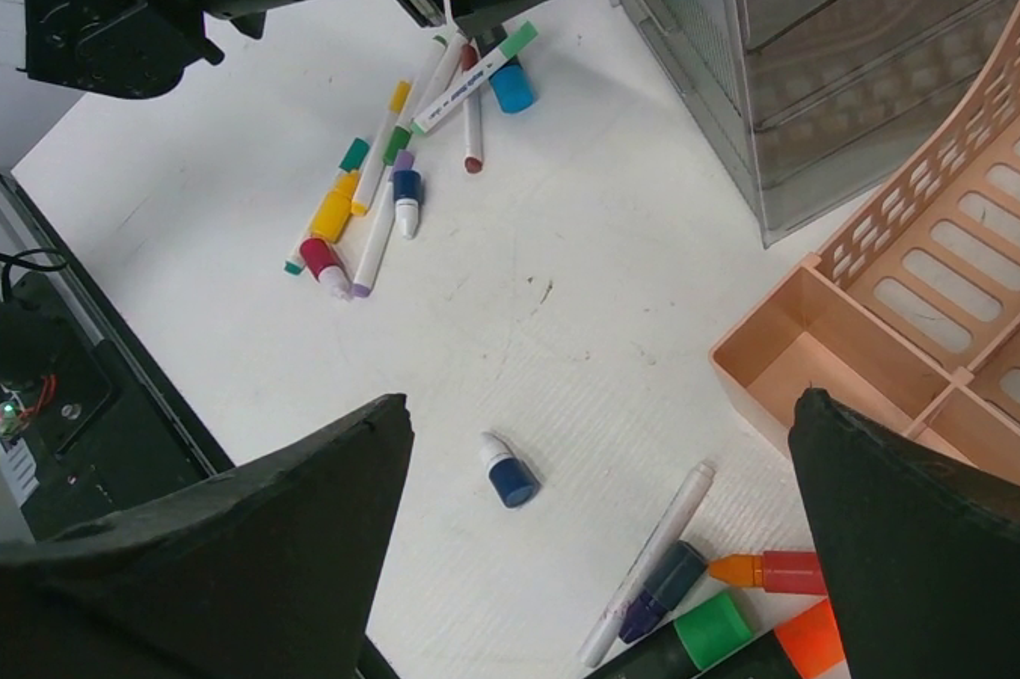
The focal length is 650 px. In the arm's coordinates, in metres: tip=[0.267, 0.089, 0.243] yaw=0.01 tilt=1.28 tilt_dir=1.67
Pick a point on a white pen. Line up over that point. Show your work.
White pen: at (678, 513)
Where the gripper would land: (726, 515)
Error right in the image ≈ -0.026 m
Error up in the image ≈ 0.001 m
Image right, in the arm's axes = (cos(yaw), sin(yaw)) = (cos(0.01), sin(0.01)) = (1.000, 0.010)
Image up, in the arm's axes = (-sin(yaw), cos(yaw)) = (-0.010, 1.000)
Move = error right × image right + error up × image up = -0.026 × (1.000, 0.010) + 0.001 × (-0.010, 1.000) = (-0.026, 0.001) m
Goal = tip + move = (0.267, 0.089) + (-0.026, 0.001) = (0.241, 0.090) m
Distance to move = √((-0.026)² + 0.001²) = 0.026 m
Lined up already (within 0.02 m)? 0.026 ≥ 0.02, so no
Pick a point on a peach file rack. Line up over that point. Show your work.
Peach file rack: at (958, 313)
Where the gripper would land: (726, 515)
Error right in the image ≈ 0.134 m
Error up in the image ≈ 0.102 m
Image right, in the arm's axes = (cos(yaw), sin(yaw)) = (cos(0.01), sin(0.01)) = (1.000, 0.010)
Image up, in the arm's axes = (-sin(yaw), cos(yaw)) = (-0.010, 1.000)
Move = error right × image right + error up × image up = 0.134 × (1.000, 0.010) + 0.102 × (-0.010, 1.000) = (0.133, 0.103) m
Goal = tip + move = (0.267, 0.089) + (0.133, 0.103) = (0.400, 0.192) m
Distance to move = √(0.133² + 0.103²) = 0.168 m
Lined up already (within 0.02 m)? 0.168 ≥ 0.02, so no
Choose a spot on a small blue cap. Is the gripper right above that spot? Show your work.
Small blue cap: at (509, 82)
Where the gripper would land: (726, 515)
Error right in the image ≈ -0.137 m
Error up in the image ≈ 0.319 m
Image right, in the arm's axes = (cos(yaw), sin(yaw)) = (cos(0.01), sin(0.01)) = (1.000, 0.010)
Image up, in the arm's axes = (-sin(yaw), cos(yaw)) = (-0.010, 1.000)
Move = error right × image right + error up × image up = -0.137 × (1.000, 0.010) + 0.319 × (-0.010, 1.000) = (-0.140, 0.318) m
Goal = tip + move = (0.267, 0.089) + (-0.140, 0.318) = (0.127, 0.407) m
Distance to move = √((-0.140)² + 0.318²) = 0.347 m
Lined up (within 0.02 m)? 0.347 ≥ 0.02, so no
